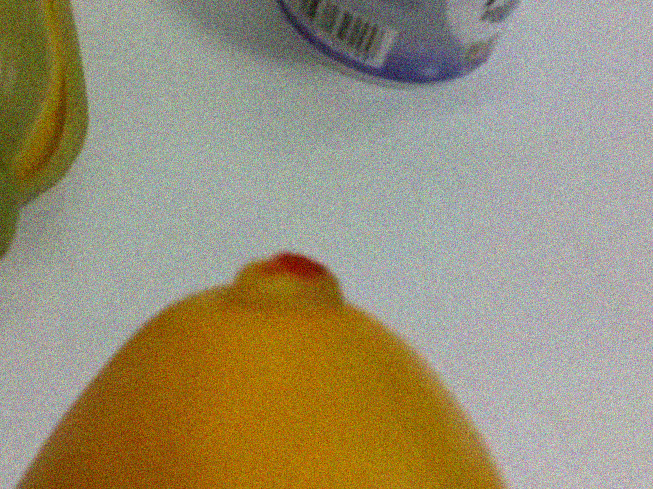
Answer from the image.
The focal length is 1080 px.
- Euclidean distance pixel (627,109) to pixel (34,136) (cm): 16.9
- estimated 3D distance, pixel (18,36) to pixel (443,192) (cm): 10.7
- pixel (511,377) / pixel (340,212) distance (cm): 5.0
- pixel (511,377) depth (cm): 22.5
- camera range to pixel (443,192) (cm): 25.4
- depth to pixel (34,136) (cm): 19.0
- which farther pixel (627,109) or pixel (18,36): pixel (627,109)
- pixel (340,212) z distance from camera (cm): 23.9
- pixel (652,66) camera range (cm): 31.0
